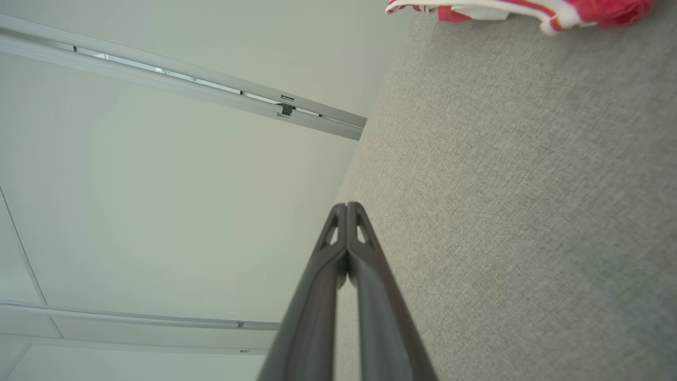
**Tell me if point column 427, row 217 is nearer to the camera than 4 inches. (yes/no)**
No

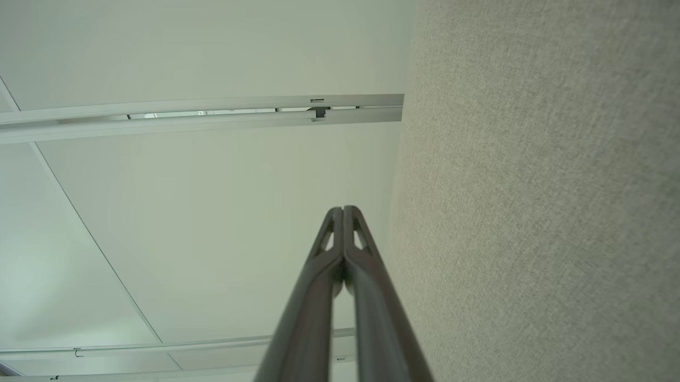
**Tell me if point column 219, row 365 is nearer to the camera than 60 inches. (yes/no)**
Yes

